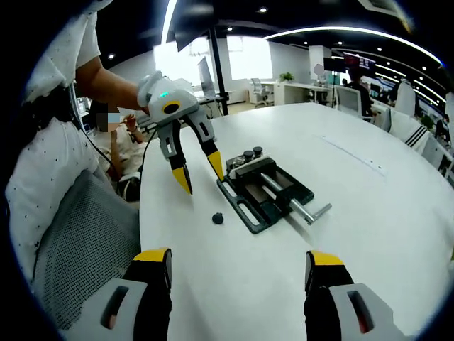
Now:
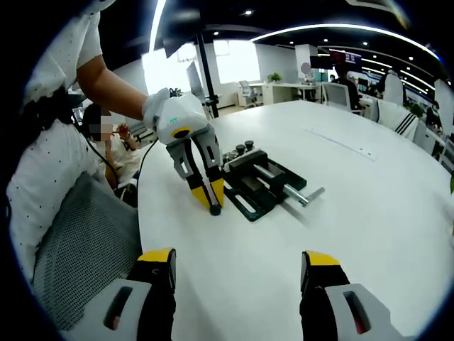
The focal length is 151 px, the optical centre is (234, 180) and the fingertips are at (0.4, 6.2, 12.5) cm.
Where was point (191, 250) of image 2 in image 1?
[190, 253]
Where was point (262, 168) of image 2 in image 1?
[269, 177]
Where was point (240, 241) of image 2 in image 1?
[242, 251]
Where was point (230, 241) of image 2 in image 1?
[231, 252]
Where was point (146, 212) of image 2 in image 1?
[147, 210]
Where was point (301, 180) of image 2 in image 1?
[308, 193]
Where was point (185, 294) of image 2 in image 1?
[183, 296]
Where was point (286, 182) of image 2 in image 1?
[293, 197]
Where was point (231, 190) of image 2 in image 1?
[235, 198]
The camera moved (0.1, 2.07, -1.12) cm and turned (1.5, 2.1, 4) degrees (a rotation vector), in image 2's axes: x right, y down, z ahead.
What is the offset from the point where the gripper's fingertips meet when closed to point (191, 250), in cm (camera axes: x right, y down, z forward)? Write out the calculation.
In image 1: (190, 253)
Lens distortion: too large to triangulate
Depth: about 20.1 cm
Right of the camera: about -6.4 cm
Down from the camera: about 10.5 cm
Offset = (right, down, depth) - fingertips = (-6.4, 10.5, 20.1) - (0.4, 6.2, 12.5) = (-6.8, 4.3, 7.6) cm
Between the fingers? no
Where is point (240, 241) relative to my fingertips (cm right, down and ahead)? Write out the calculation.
In image 1: (242, 251)
Lens distortion: too large to triangulate
Depth: about 20.5 cm
Right of the camera: about 0.9 cm
Down from the camera: about 8.8 cm
Offset = (right, down, depth) - fingertips = (0.9, 8.8, 20.5) - (0.4, 6.2, 12.5) = (0.5, 2.6, 8.0) cm
Between the fingers? no
